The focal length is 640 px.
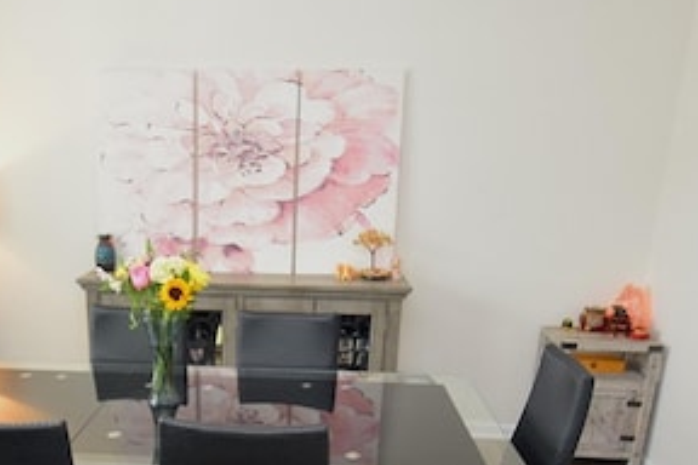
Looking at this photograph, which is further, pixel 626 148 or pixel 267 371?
pixel 626 148

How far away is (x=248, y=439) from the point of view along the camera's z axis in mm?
1293

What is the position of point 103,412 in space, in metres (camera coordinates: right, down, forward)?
(-0.79, 0.58, 1.89)

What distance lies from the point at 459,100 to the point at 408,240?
0.73 metres

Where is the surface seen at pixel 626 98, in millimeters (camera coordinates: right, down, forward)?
(1304, -616, 3506)

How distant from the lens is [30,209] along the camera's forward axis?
332 cm

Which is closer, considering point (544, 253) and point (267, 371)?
point (267, 371)

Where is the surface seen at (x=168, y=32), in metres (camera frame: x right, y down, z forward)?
(-0.94, -1.00, 3.31)

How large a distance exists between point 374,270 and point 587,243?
3.66 feet

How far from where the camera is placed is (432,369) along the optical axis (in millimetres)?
3565

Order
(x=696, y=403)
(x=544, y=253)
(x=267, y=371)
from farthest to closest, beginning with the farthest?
(x=544, y=253), (x=696, y=403), (x=267, y=371)

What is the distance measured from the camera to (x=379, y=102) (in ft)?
11.1

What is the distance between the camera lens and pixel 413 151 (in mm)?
3449

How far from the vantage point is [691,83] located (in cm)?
344

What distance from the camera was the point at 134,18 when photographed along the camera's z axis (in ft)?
10.8

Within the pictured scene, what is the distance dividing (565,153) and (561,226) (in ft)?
1.19

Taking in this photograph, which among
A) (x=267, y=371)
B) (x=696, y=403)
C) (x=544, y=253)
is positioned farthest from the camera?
(x=544, y=253)

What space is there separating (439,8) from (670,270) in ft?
5.54

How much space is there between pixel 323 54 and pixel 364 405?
193 cm

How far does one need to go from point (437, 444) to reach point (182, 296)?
858mm

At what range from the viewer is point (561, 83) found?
3.47 m

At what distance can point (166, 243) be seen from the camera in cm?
336

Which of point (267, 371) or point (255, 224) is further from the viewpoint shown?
point (255, 224)
